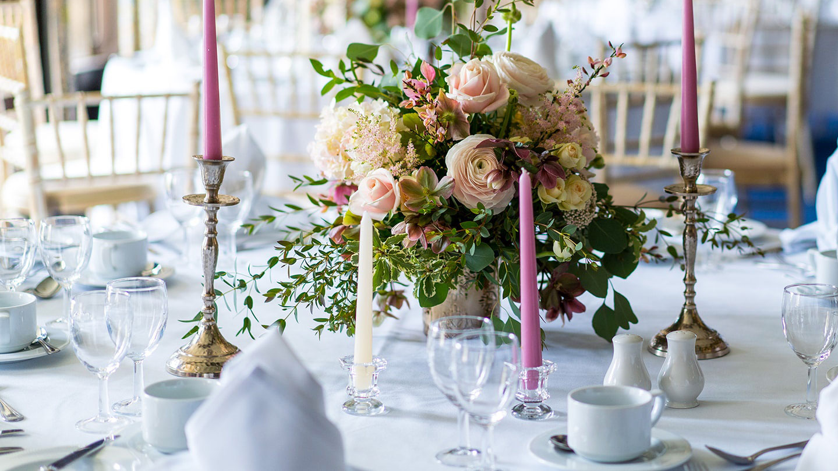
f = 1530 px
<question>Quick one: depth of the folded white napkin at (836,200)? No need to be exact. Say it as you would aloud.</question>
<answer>two hundred thirty-three centimetres</answer>
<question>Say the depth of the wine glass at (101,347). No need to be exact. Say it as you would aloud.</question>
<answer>one hundred sixty-two centimetres</answer>
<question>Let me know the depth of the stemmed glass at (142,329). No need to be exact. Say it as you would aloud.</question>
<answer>one hundred sixty-four centimetres</answer>
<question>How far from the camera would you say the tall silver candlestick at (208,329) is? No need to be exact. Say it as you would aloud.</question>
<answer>one hundred eighty centimetres</answer>
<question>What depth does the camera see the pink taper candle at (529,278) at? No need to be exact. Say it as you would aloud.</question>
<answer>one hundred sixty-four centimetres</answer>
